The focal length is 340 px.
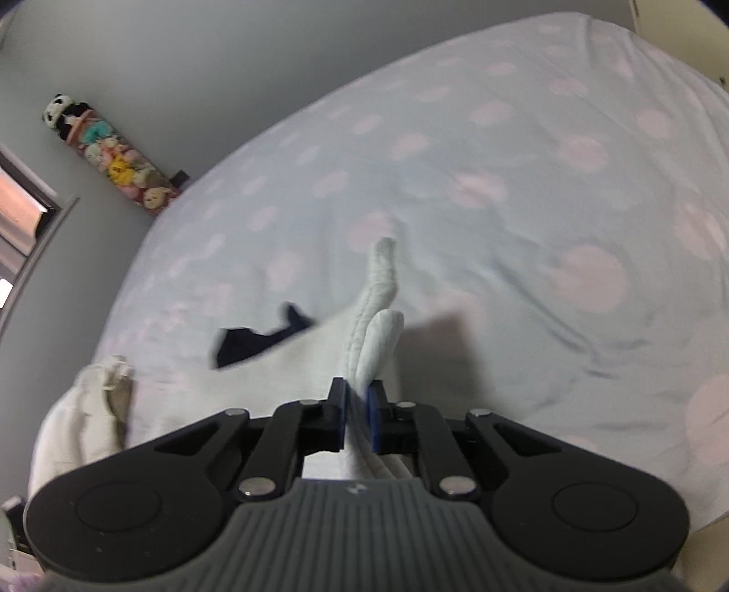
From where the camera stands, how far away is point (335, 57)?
1331 millimetres

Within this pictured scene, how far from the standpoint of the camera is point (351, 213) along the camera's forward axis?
19.21 inches

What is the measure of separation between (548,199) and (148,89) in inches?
84.76

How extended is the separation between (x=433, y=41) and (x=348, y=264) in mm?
1417

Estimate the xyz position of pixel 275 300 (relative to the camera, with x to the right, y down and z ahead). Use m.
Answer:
(-0.120, 0.003, 0.467)

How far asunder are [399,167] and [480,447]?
0.48 m

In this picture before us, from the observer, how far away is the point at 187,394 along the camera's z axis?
40.4 cm

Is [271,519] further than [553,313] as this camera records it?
No

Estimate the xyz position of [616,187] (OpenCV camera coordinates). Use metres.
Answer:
(0.280, -0.122, 0.279)

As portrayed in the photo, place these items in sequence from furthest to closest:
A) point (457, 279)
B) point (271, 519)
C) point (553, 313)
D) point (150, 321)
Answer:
1. point (150, 321)
2. point (457, 279)
3. point (553, 313)
4. point (271, 519)

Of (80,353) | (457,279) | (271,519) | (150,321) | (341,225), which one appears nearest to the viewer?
(271,519)

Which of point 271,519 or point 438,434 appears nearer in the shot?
point 271,519

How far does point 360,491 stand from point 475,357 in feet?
0.81

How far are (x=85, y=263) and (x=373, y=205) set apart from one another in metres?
2.04

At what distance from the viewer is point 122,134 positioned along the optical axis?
1.66 m

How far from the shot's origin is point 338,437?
0.291ft

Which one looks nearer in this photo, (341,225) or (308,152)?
(341,225)

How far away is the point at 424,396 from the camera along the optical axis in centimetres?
28.3

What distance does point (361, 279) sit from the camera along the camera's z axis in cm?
40.2

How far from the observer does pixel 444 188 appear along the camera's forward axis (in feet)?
1.36

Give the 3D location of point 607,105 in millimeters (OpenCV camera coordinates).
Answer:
(361, -283, 337)

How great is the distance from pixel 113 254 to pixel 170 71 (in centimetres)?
120.6

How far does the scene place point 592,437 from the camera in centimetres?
19.4
